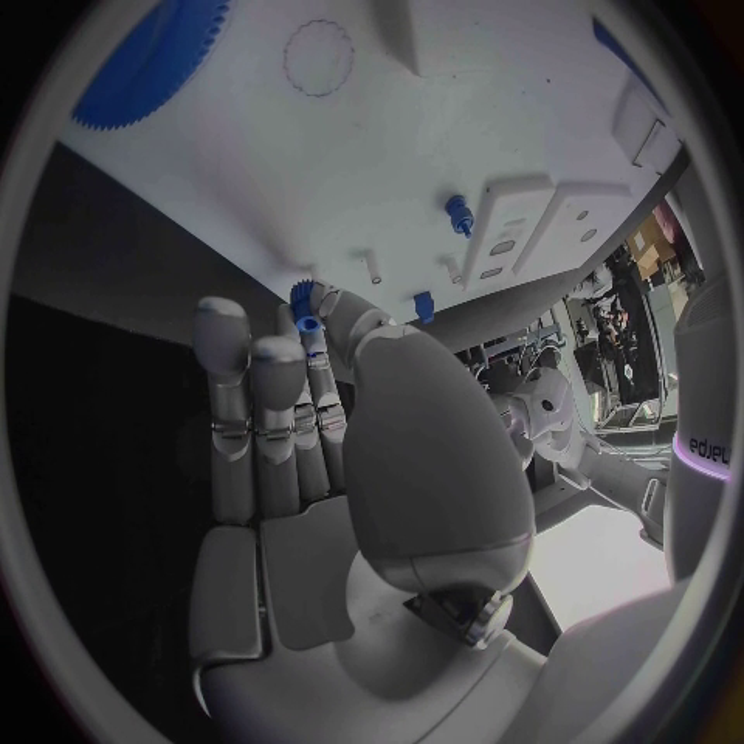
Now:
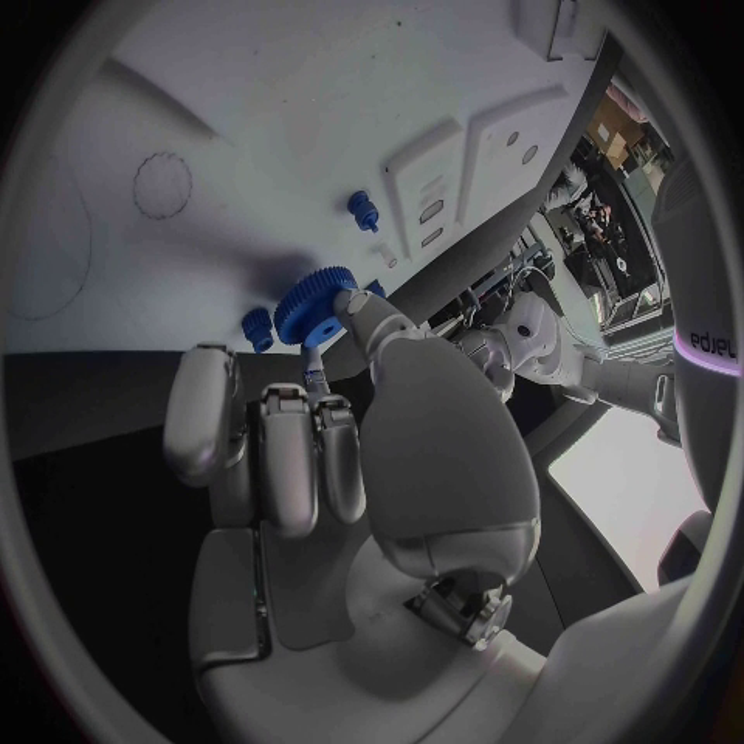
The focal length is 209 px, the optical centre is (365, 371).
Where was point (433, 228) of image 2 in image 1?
[495, 265]
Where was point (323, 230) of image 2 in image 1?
[417, 213]
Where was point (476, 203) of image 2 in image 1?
[534, 260]
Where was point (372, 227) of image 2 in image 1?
[466, 231]
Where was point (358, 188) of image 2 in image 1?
[461, 193]
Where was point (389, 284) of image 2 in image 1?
[440, 301]
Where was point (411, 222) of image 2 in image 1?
[484, 249]
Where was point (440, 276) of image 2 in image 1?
[474, 318]
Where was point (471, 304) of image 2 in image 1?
[480, 361]
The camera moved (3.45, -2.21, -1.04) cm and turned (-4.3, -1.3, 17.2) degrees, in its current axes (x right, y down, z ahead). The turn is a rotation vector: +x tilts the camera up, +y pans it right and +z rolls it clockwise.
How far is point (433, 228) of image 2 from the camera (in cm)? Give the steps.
Same point in image 1: (495, 265)
Lens distortion: too large to triangulate
Depth by eye ≈ 16.5 cm
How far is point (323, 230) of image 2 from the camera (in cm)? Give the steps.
Same point in image 1: (417, 213)
Lens distortion: too large to triangulate
Depth by eye ≈ 11.4 cm
